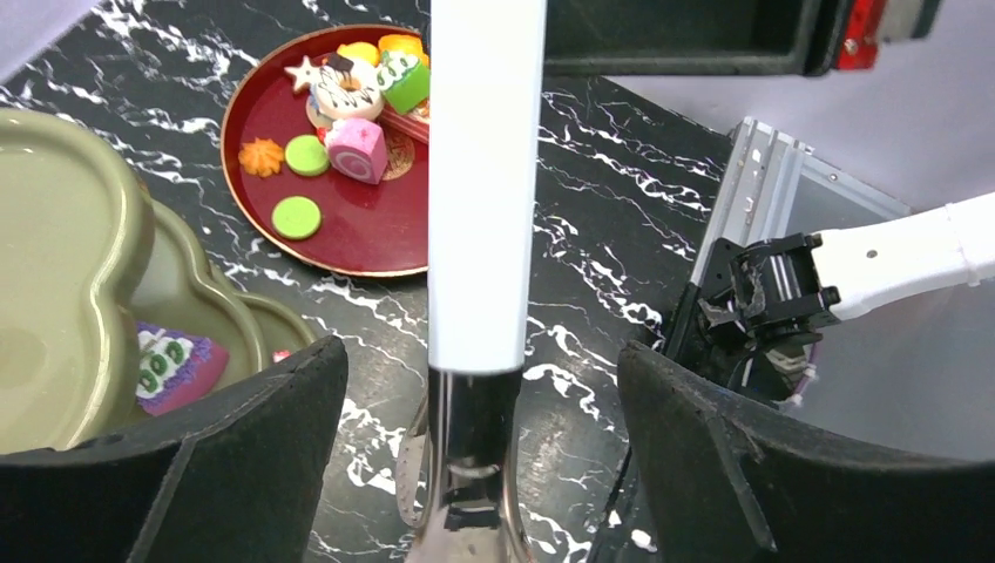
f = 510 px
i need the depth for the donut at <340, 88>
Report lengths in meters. 0.478
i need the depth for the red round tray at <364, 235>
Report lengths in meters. 0.498
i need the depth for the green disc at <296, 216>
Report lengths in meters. 0.483
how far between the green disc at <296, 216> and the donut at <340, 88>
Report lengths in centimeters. 12.8
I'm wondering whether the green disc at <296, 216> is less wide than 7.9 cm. yes
